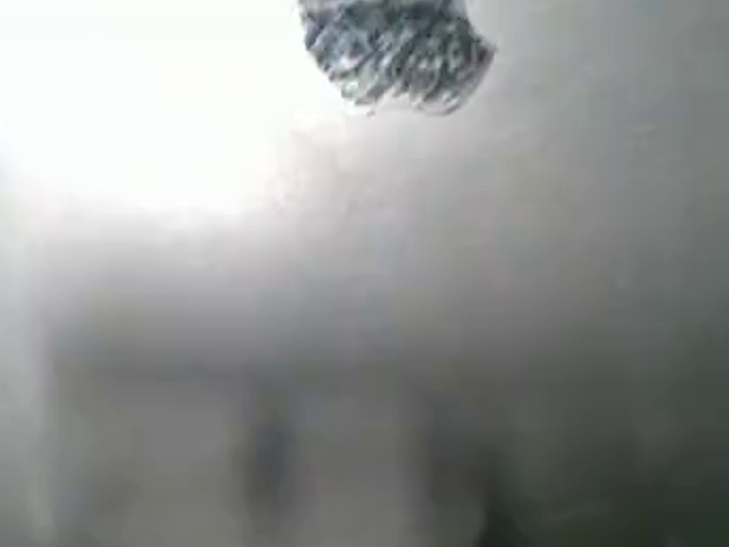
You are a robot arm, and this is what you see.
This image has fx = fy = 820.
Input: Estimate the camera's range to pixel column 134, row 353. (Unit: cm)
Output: 11.7 cm
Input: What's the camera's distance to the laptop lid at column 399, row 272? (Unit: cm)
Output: 11.4 cm
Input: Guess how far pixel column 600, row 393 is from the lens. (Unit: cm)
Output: 11.8 cm
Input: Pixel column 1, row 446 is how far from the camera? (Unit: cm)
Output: 12.0 cm
